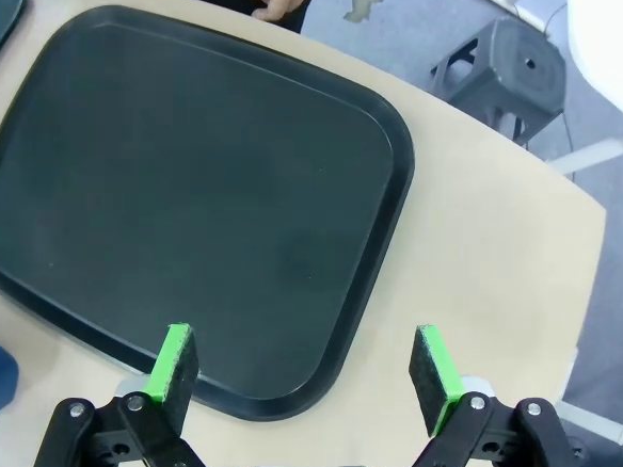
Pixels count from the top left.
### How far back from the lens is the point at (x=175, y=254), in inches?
10.8 in

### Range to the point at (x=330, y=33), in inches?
49.0 in

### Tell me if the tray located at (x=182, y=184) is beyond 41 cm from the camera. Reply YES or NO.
NO

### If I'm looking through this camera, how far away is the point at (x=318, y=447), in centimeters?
27.6 cm

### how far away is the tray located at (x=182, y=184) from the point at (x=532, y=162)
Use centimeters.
31.4 cm

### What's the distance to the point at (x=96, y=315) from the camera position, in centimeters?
26.1 cm

